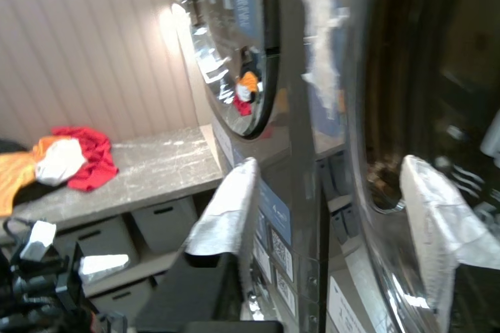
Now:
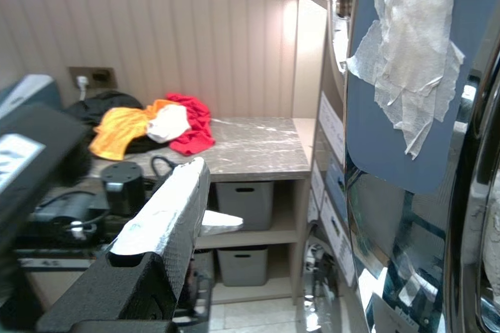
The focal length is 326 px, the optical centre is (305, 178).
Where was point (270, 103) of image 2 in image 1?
[171, 115]
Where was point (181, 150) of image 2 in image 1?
[81, 187]
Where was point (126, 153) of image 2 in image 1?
[15, 205]
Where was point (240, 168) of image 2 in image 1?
[149, 191]
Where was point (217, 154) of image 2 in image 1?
[123, 182]
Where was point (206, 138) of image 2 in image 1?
[107, 168]
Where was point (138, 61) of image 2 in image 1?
[7, 101]
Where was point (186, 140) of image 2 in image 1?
[86, 175]
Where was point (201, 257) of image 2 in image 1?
[136, 288]
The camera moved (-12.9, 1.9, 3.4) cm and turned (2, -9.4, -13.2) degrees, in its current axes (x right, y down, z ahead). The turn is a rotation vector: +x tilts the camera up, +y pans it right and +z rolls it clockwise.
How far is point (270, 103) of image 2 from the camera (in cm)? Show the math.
Match in image 1: (171, 115)
Lens distortion: small
With the camera's turn undone = (171, 115) rotated by (-2, 9.4, 13.2) degrees = (246, 108)
Shift in x = 246 - 270 = -24 px
Pixels from centre = 246 - 305 = -59 px
Depth = (focal length × move right - pixels from centre × move ahead) / shift = (326 × (-12.9) - (-59) × 3.4) / (-24) = (-4205.4 - (-200.6)) / (-24) = -4004.8 / (-24) = 166.9 cm
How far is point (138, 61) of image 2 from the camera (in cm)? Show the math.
Match in image 1: (7, 101)
Lens distortion: too large to triangulate
Depth ≈ 142.0 cm
